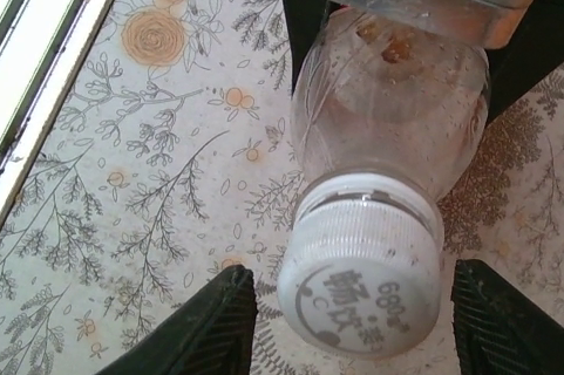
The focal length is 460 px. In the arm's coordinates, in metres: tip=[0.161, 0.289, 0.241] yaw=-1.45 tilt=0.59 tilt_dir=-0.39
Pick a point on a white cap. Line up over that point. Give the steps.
White cap: pixel (361, 281)
Where the gripper would land: (354, 283)
Offset right in the picture: about -0.003 m
Offset up in the picture: about 0.003 m
Picture right, in the arm's axes = (cos(yaw), sin(yaw)) = (cos(-1.45), sin(-1.45)) = (0.121, -0.993)
Picture up, in the arm's axes = (-sin(yaw), cos(yaw)) = (0.993, 0.121)
Move = offset right * picture right + offset up * picture up = -0.003 * (0.121, -0.993) + 0.003 * (0.993, 0.121) = (0.003, 0.003) m
Target = tip + move = (0.161, 0.289) + (0.003, 0.003) = (0.164, 0.292) m
Length of the move = sqrt(0.003^2 + 0.003^2) = 0.004 m
Lined up before the move (within 0.02 m)? 0.004 < 0.02, so yes
